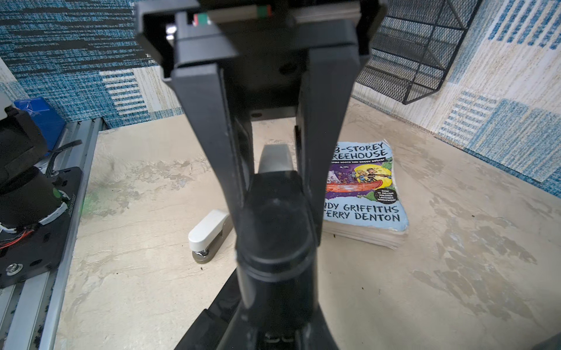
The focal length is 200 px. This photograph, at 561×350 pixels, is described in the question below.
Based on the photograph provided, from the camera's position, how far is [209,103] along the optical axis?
76 millimetres

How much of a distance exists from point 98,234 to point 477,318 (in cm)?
47.1

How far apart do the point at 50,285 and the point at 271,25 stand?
1.144ft

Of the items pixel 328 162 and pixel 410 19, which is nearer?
pixel 328 162

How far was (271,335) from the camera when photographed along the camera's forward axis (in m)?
0.062

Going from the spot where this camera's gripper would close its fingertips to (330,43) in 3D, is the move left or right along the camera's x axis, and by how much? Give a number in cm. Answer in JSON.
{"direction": "right", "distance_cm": 2.0}

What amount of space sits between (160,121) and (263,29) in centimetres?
53.6

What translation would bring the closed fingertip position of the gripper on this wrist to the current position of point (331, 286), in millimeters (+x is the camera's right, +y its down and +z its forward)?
(64, 74, 135)

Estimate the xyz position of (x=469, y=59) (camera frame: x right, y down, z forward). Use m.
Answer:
(0.415, -0.228, 0.426)

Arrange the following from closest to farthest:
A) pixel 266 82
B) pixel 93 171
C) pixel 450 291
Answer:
pixel 266 82
pixel 450 291
pixel 93 171

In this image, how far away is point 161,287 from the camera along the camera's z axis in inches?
8.91

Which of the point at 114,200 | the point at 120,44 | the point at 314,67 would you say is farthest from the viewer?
the point at 120,44

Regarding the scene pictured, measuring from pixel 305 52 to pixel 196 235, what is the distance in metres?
0.217

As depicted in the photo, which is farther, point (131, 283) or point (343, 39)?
point (131, 283)

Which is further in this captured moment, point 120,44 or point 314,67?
point 120,44

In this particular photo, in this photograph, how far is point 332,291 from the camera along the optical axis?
225 millimetres

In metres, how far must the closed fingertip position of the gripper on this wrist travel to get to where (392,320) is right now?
0.190

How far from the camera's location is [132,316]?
206mm

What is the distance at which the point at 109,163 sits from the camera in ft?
1.261

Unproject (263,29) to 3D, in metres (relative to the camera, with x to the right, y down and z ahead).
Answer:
(-0.005, -0.050, 0.074)

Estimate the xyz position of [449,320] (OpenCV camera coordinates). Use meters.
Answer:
(0.181, 0.146, 0.207)

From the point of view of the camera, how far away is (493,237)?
28.1 centimetres

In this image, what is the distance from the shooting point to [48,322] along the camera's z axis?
202mm

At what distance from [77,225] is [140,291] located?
0.156 meters

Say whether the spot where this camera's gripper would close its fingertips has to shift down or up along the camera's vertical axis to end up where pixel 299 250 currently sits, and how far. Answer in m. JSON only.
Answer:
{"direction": "up", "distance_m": 0.029}

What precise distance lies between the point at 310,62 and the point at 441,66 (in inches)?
21.09

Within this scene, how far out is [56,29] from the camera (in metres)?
0.408
